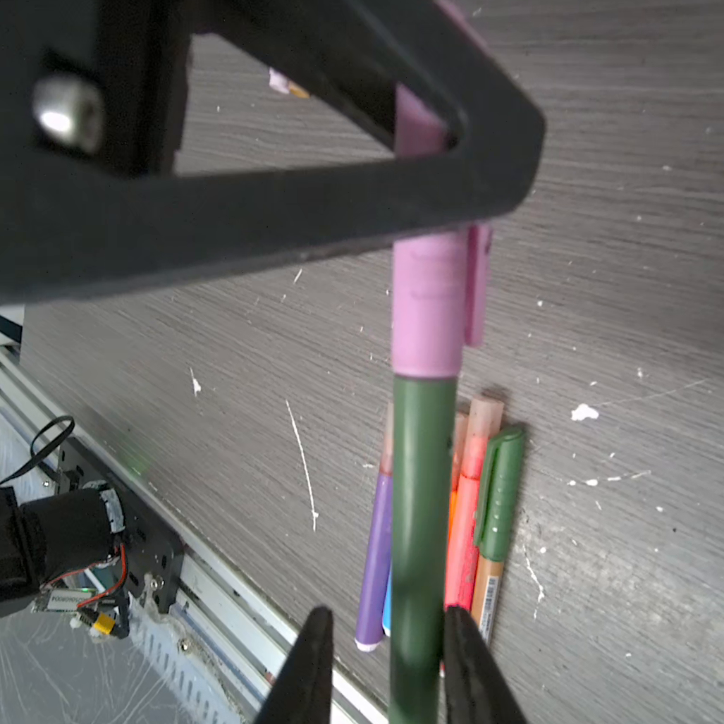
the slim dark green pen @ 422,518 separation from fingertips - 0.031m
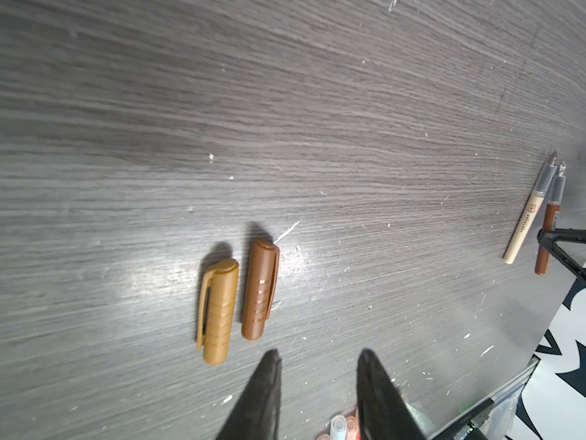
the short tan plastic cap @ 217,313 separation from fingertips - 0.066m
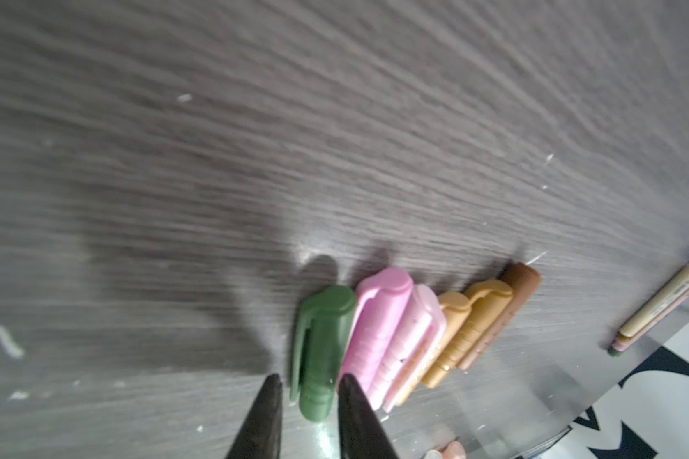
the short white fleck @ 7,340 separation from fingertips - 0.079m
